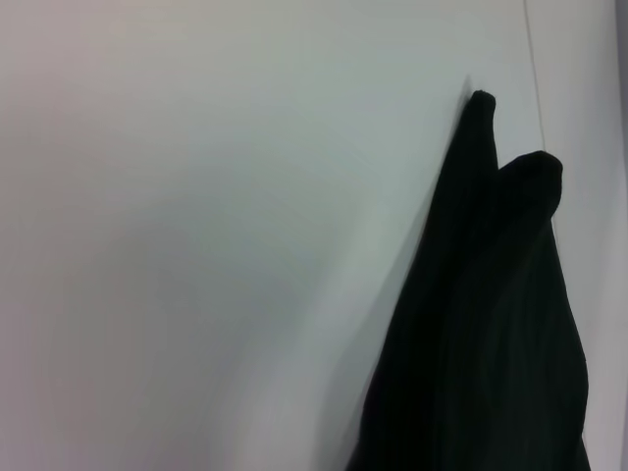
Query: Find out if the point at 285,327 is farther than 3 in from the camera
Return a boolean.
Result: true
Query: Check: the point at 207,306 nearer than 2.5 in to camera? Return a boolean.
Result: false
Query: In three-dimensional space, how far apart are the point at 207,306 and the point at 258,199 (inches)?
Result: around 1.3 in
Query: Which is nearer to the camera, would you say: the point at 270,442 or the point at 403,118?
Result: the point at 270,442
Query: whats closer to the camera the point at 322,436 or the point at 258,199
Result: the point at 258,199
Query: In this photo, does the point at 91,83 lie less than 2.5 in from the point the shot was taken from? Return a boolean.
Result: false
